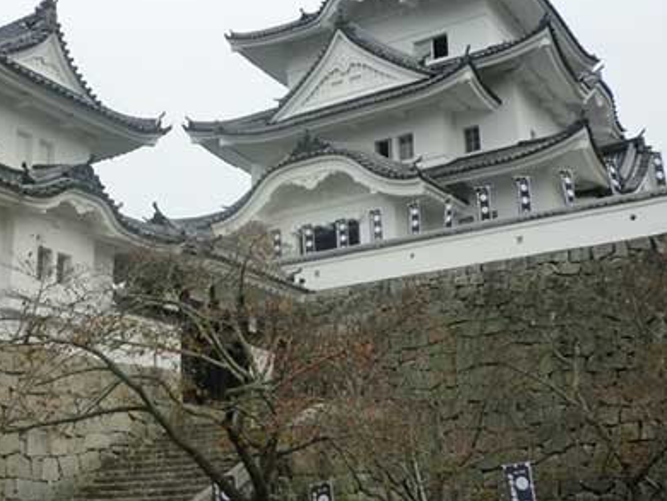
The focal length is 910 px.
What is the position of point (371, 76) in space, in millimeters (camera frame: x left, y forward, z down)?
(-914, 21748, -4182)

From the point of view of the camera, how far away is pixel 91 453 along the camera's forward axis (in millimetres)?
13892

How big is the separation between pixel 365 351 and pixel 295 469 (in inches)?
121

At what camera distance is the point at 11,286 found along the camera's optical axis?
1329 cm

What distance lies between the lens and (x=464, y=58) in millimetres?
19635

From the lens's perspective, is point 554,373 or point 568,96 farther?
point 568,96

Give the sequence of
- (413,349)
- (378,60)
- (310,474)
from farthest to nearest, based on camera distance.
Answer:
(378,60), (413,349), (310,474)

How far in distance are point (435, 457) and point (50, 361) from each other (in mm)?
5360

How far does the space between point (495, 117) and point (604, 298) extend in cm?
751

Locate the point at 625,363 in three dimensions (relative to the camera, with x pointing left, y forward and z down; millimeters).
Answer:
(-4493, 14423, 1743)

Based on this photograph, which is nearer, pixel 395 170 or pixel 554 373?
pixel 554 373

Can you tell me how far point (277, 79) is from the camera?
87.1ft

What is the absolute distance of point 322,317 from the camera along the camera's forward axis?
1637cm

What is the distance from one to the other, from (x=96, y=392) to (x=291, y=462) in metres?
3.18

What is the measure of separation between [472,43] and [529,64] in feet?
6.29

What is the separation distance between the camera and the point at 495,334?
15.6 m

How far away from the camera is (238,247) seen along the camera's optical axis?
13.2 metres

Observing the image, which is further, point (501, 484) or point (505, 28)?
point (505, 28)

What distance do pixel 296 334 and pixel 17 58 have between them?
7905 mm

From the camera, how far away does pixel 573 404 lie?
41.0 ft

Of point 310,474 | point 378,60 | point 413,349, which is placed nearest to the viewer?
point 310,474

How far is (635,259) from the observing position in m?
15.1

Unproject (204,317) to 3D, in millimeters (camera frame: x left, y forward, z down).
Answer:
(1499, 10432, 774)
